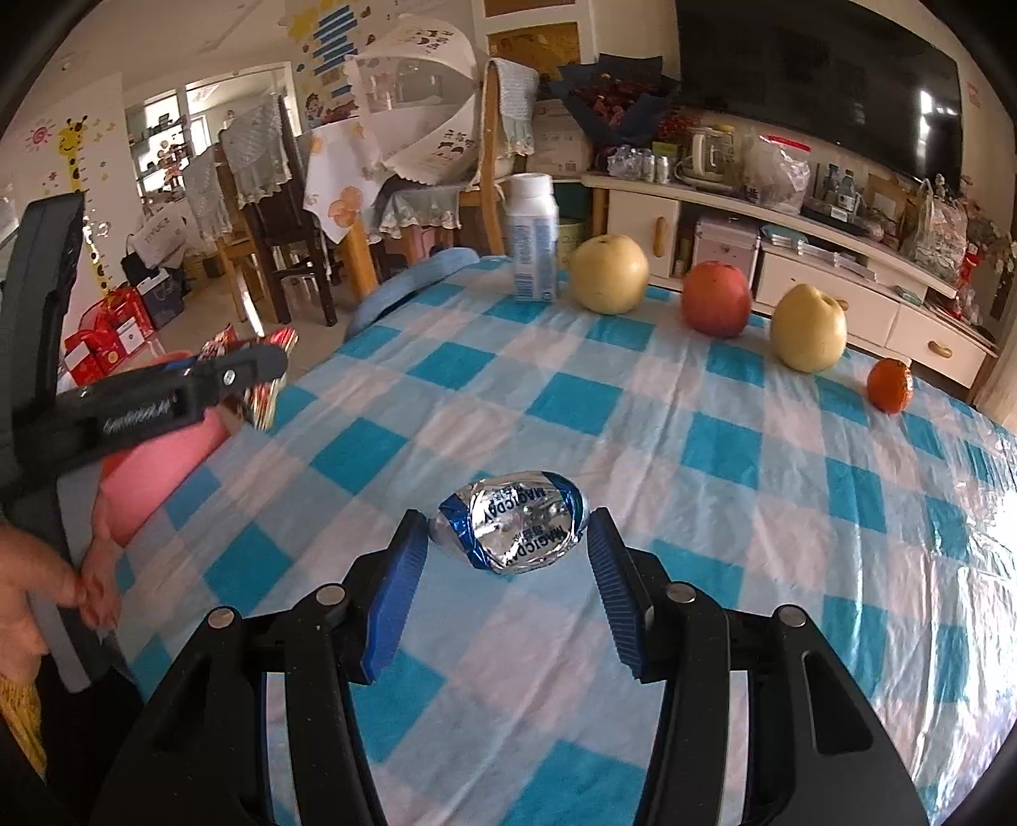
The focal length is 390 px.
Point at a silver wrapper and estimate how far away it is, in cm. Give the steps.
Location: (512, 531)
Endpoints: (453, 535), (587, 511)
Size in the image = √((587 - 453)² + (535 - 511)²) = 136 px
Real size ≈ 4.1 cm
Depth = focal length · real size / size in the image = 390 · 4.1 / 136 = 11.8 cm
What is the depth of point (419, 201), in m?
1.259
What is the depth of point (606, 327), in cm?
35.4
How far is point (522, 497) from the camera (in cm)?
11.6
